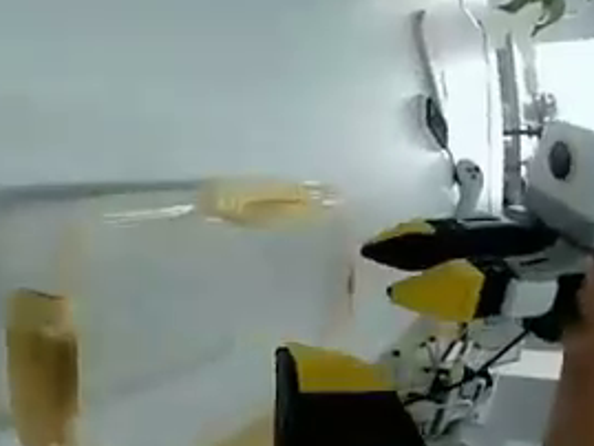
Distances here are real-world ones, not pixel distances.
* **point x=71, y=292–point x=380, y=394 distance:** 14.9 centimeters.
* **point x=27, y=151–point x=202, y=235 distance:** 11.7 centimeters.
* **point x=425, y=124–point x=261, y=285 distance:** 42.3 centimeters.
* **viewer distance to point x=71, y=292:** 19.2 centimeters.
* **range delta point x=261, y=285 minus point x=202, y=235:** 5.7 centimeters.
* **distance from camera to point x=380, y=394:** 10.4 centimeters.
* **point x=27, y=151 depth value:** 16.6 centimeters.
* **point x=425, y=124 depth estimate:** 64.4 centimeters.
